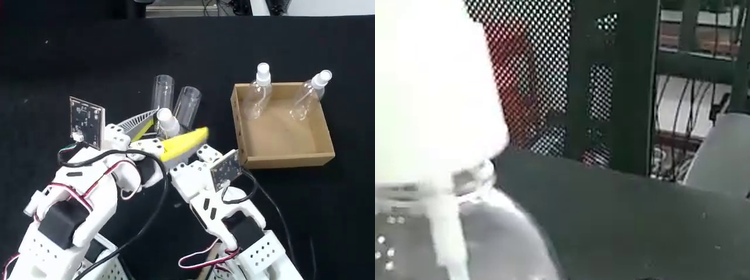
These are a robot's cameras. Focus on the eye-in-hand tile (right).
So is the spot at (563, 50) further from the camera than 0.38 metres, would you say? Yes.
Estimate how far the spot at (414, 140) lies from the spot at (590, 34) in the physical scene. 0.421 metres.
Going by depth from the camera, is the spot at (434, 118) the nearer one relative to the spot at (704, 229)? Yes.
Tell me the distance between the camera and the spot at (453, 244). 0.089 metres.
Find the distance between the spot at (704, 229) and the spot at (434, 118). 0.332 metres.
